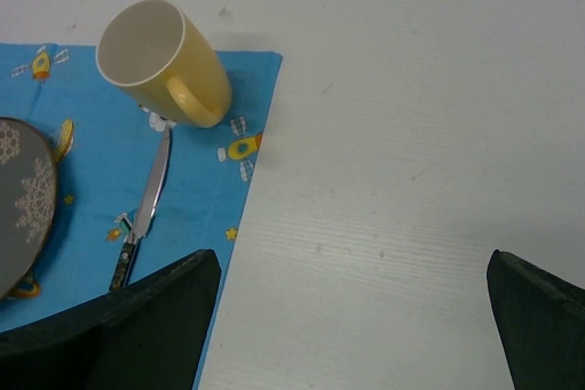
Compared with 4 cm, is the mug wider? Return a boolean. -> True
Can you tell me if the grey snowflake-patterned plate at <22, 168> is right or left of the mug in this shot? -> Left.
Up or down in the image: which way must the grey snowflake-patterned plate at <22, 168> move to reach the mug? -> Up.
